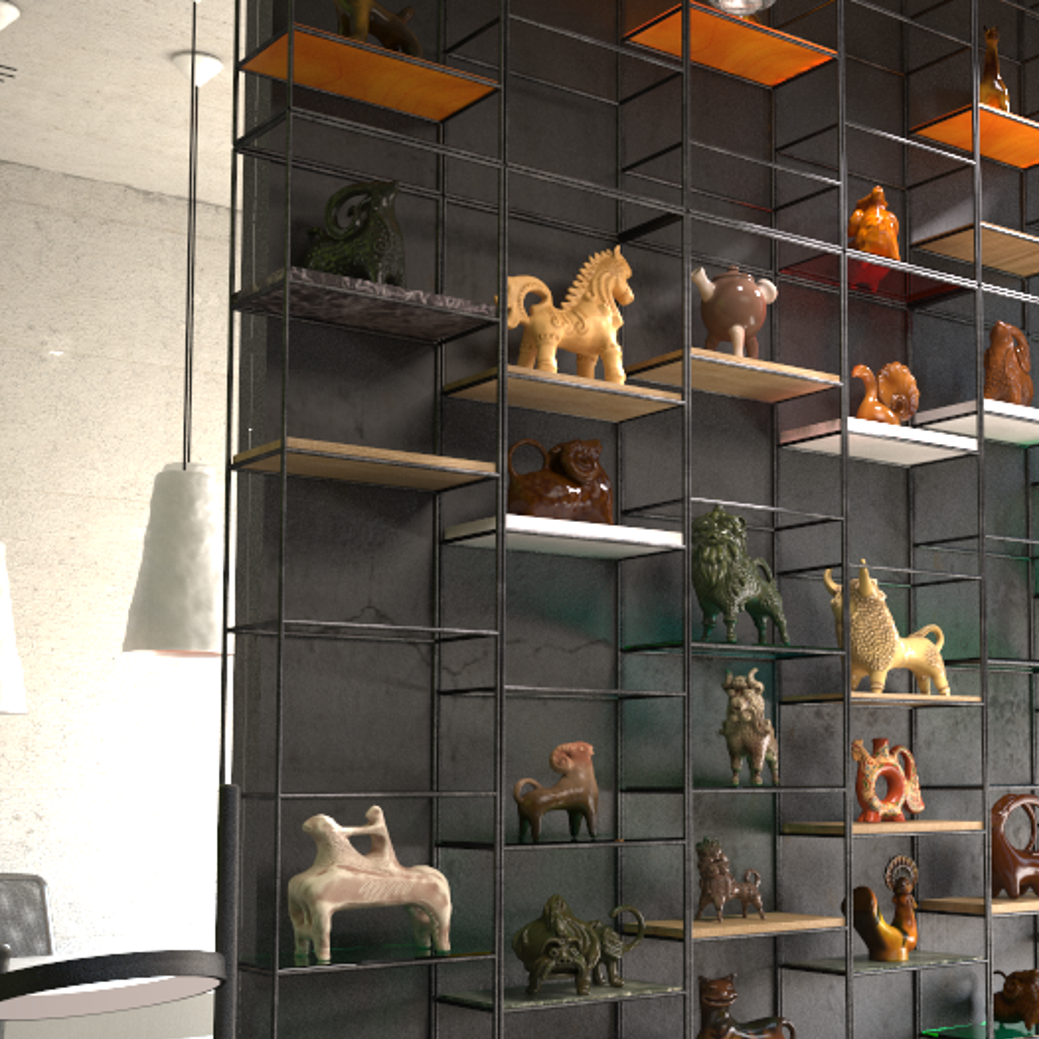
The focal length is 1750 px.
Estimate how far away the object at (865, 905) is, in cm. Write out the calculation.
Edges: (895, 855), (896, 961)
True size ≈ 27.6 cm
Size in the image = sqrt((896 - 895)^2 + (961 - 855)^2) = 106 px
Distance = focal length * true size / size in the image = 1750 * 27.6 / 106 = 455.7 cm
